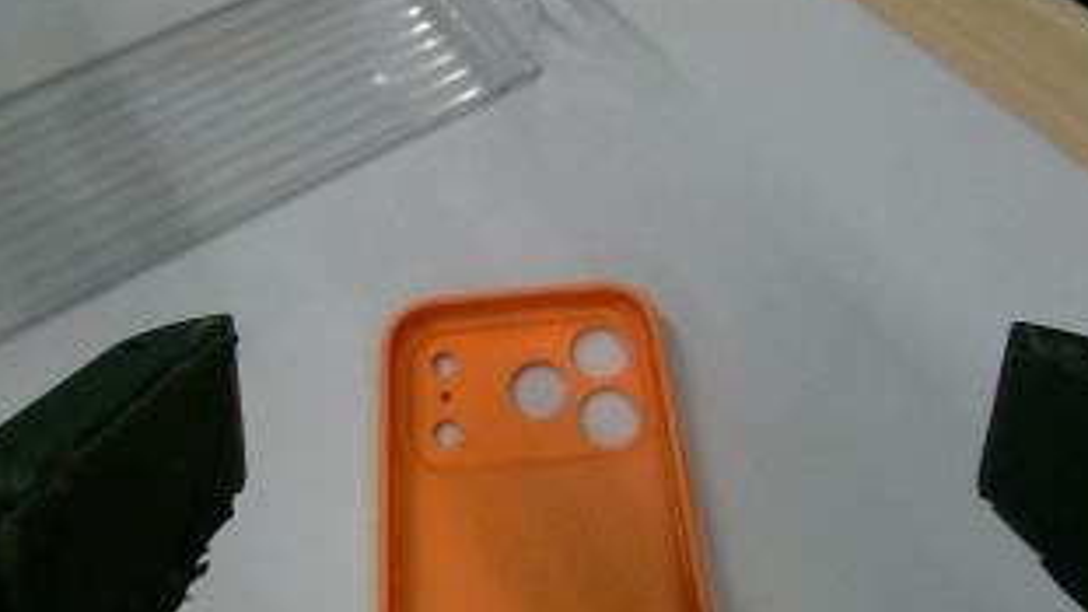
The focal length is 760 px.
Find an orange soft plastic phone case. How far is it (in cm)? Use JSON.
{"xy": [544, 571], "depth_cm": 18.7}
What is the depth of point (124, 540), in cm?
6.6
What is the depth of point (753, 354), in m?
0.21
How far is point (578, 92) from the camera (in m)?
0.27
